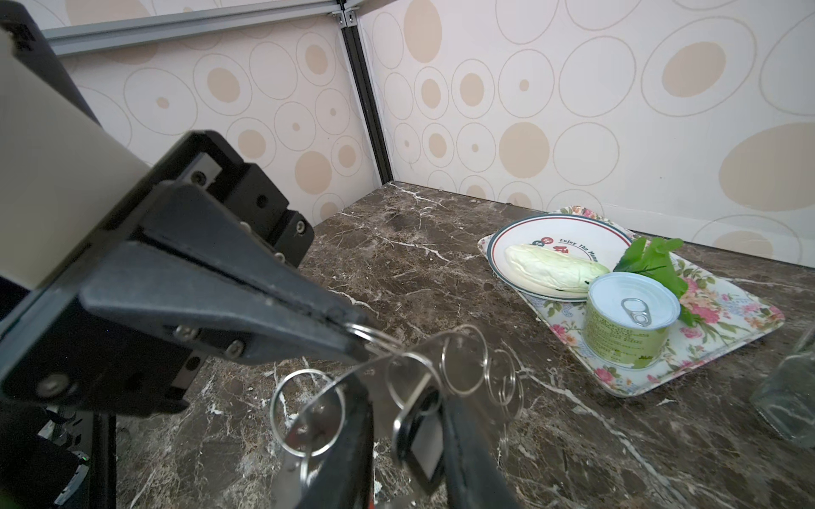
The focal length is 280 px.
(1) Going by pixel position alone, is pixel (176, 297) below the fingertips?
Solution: no
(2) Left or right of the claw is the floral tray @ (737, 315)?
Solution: right
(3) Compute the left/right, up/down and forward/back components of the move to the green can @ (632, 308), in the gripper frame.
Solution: 0.227 m to the right, 0.087 m down, 0.165 m forward
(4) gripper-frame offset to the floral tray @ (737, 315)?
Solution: 0.371 m to the right, 0.114 m down, 0.188 m forward
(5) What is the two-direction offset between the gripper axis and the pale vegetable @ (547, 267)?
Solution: 0.188 m to the right, 0.098 m down
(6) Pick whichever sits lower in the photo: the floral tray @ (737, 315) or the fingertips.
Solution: the fingertips
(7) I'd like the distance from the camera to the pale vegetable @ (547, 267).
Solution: 0.373 m
